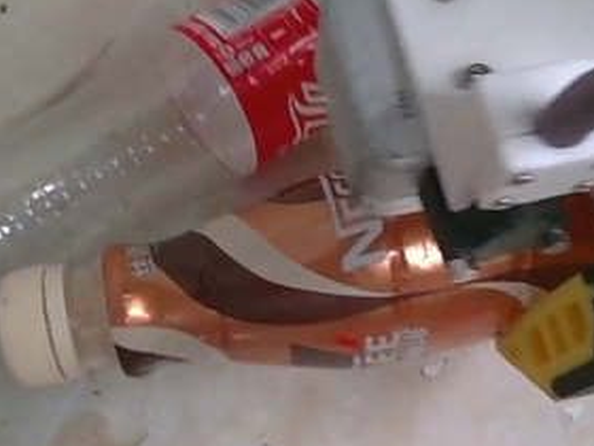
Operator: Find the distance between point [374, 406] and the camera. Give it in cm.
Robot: roughly 30.0cm
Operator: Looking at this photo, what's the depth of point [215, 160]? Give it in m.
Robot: roughly 0.342m
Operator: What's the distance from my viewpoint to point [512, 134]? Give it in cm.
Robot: roughly 13.2cm
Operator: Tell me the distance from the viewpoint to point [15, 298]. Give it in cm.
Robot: roughly 22.8cm
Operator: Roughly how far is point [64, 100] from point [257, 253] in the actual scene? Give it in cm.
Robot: roughly 16.2cm
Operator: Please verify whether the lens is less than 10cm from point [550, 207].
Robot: no
